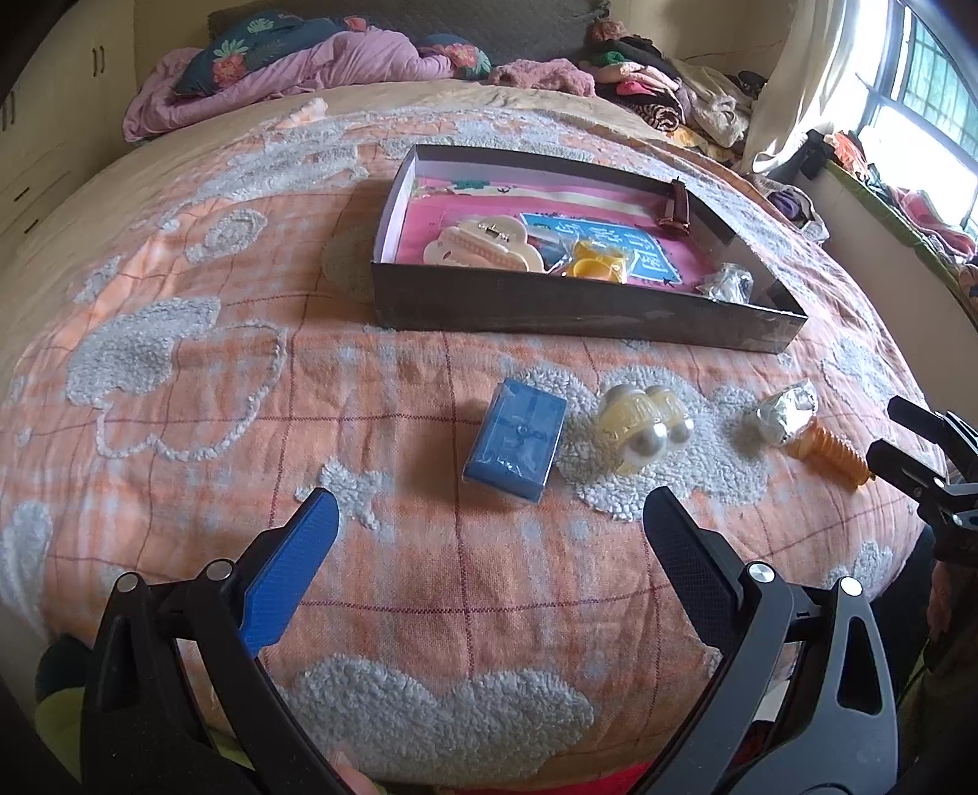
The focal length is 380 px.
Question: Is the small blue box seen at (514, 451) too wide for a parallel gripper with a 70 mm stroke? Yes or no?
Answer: No.

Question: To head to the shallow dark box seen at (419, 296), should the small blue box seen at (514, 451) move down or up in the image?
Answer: Up.

